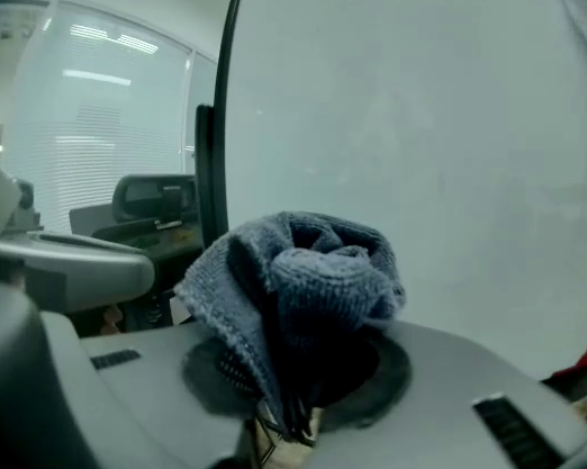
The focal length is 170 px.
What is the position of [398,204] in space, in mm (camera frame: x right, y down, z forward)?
(82, -23, 118)

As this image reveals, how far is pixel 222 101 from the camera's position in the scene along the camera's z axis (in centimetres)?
14.3

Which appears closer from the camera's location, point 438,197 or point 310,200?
point 438,197

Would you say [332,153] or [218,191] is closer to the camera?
[332,153]

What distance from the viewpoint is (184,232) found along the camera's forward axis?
2.004 ft

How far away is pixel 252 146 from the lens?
0.494 ft

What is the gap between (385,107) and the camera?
9.3 cm

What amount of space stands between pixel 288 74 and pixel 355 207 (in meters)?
0.133

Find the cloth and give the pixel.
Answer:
[309, 271]

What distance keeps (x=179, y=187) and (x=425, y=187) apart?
62.4 centimetres

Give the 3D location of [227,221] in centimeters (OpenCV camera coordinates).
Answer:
(-7.3, -1.4, 18.1)

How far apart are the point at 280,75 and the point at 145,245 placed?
665 millimetres

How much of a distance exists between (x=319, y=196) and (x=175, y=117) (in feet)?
5.312

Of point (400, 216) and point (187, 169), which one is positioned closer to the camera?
point (400, 216)

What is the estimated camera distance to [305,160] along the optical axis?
134mm

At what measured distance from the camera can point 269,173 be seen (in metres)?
0.150

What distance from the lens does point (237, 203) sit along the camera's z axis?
0.173 metres

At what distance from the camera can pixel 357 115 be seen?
104 millimetres
